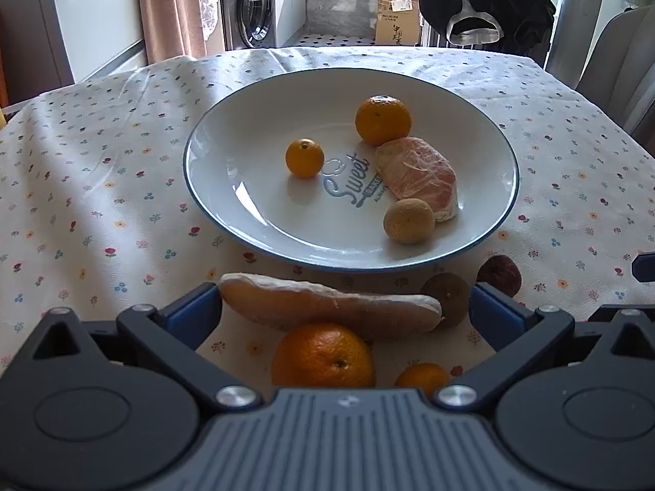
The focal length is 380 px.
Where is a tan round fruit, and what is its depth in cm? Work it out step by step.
Location: (408, 221)
Edges: (382, 221), (436, 221)
Size in the image = 436 − 382 = 54 px
Real size ≈ 2.9 cm
Distance = focal length × real size / size in the image = 380 × 2.9 / 54 = 20.4 cm
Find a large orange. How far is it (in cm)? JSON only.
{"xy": [323, 358], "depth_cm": 12.8}
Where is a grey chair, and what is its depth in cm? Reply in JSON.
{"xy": [646, 61], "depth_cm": 77.9}
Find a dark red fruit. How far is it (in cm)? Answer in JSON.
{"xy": [500, 275], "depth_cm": 17.8}
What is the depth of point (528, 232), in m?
0.229
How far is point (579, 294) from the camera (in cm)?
19.1
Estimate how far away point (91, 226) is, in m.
0.197
